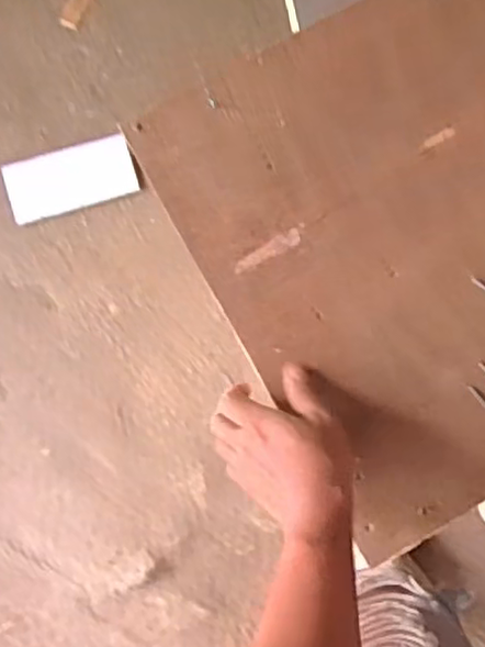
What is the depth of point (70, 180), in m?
1.212
